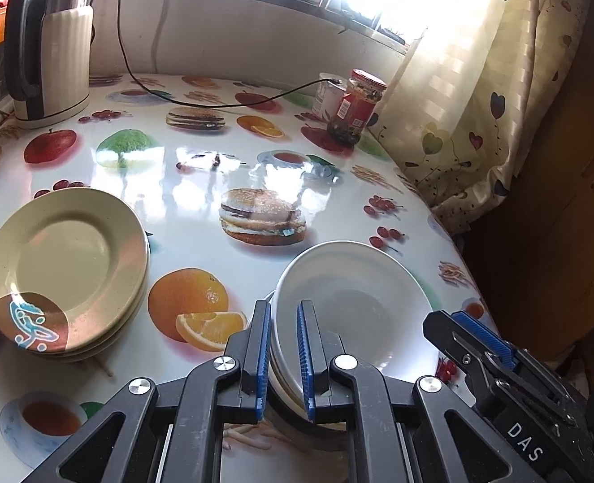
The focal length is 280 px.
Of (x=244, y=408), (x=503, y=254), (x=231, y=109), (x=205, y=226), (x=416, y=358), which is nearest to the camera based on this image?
(x=244, y=408)

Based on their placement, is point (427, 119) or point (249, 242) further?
point (427, 119)

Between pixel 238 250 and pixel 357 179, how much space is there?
24.5 centimetres

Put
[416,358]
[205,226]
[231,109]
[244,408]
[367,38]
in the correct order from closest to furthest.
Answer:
[244,408] < [416,358] < [205,226] < [231,109] < [367,38]

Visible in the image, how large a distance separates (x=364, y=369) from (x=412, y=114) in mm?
627

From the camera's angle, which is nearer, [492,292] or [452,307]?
[452,307]

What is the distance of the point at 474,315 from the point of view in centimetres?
31.0

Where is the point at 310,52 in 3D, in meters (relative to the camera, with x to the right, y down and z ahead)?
(0.039, -0.435, 0.526)

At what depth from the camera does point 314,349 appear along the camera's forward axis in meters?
0.086

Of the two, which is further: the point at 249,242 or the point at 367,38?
the point at 367,38

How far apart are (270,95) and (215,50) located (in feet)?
0.540

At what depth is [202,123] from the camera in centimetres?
37.1

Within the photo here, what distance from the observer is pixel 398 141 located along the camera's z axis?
0.593 m

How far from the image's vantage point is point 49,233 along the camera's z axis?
15.8cm

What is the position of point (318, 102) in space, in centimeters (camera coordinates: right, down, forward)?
(4.7, -28.4, 51.2)

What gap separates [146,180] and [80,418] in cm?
24.2

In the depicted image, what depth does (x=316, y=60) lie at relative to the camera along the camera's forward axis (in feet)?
1.794

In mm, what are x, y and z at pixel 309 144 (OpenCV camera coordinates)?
(22, -159, 434)

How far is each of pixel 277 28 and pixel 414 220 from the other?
486mm

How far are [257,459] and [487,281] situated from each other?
3.364ft

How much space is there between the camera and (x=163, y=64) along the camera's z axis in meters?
0.454

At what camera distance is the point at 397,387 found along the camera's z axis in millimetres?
71

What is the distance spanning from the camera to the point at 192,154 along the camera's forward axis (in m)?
0.316
